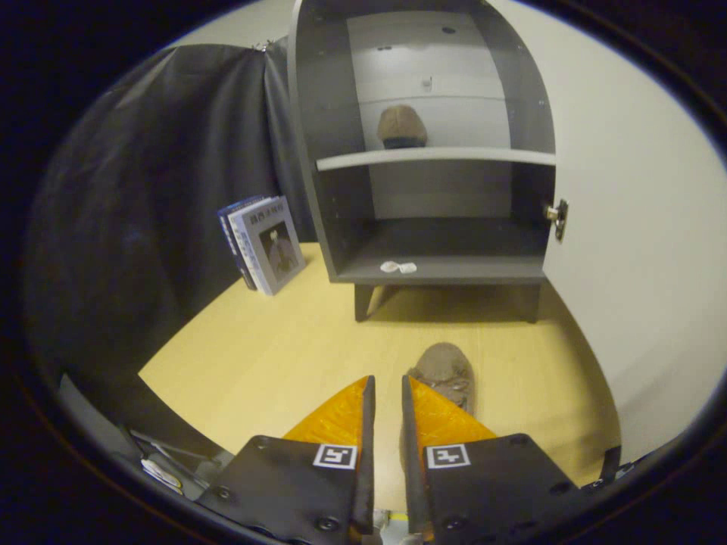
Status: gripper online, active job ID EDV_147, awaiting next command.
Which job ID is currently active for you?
EDV_147
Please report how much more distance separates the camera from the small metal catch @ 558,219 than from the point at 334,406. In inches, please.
5.3 inches
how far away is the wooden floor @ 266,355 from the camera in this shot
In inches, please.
17.0 inches
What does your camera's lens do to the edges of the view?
Curves them, with dark corners
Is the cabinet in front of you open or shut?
Open
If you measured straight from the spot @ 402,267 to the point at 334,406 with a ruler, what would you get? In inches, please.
12.2 inches
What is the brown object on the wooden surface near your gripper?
A brown shoe
